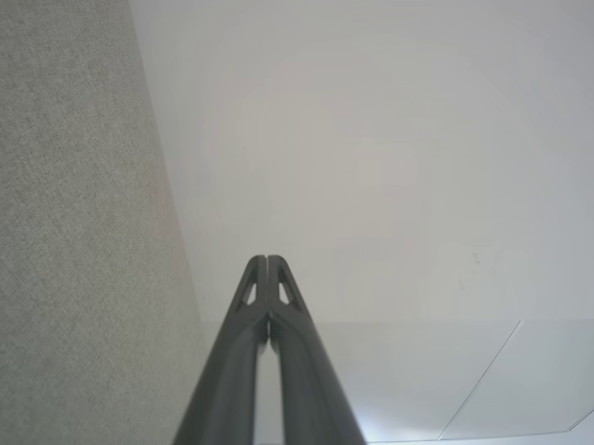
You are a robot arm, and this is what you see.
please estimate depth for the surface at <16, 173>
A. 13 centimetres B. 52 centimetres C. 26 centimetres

A

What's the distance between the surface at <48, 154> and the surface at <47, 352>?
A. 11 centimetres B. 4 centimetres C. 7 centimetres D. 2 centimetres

A

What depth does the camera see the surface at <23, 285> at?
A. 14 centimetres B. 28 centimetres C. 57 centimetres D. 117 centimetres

A

